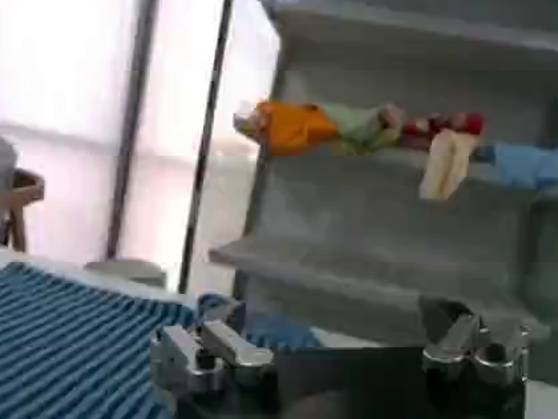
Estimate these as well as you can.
- How far off is the spot at pixel column 79, row 96 from the shirt at pixel column 16, row 349?
A. 5.1 feet
B. 3.5 feet
C. 2.4 feet
- A. 5.1 feet
- When you look at this photo, can you tell me which of the two, the spot at pixel column 348, row 189 or the shirt at pixel column 16, row 349, is positioned farther away from the camera that took it?
A. the spot at pixel column 348, row 189
B. the shirt at pixel column 16, row 349
- A. the spot at pixel column 348, row 189
- Say whether the spot at pixel column 1, row 323 is located less than 3 feet from the camera that shot this.
A. Yes
B. No
- A. Yes
- Estimate the distance that separates the spot at pixel column 1, row 323 and the spot at pixel column 348, row 189.
A. 3.4 feet
B. 7.2 feet
C. 15.2 feet
- A. 3.4 feet
- How far does the spot at pixel column 456, row 85 sit from the spot at pixel column 150, row 233?
A. 7.7 feet
B. 5.5 feet
C. 3.9 feet
- C. 3.9 feet
- For this image, determine the depth of the spot at pixel column 158, row 77.
A. 56.9 feet
B. 12.0 feet
C. 26.1 feet
D. 5.5 feet
- D. 5.5 feet
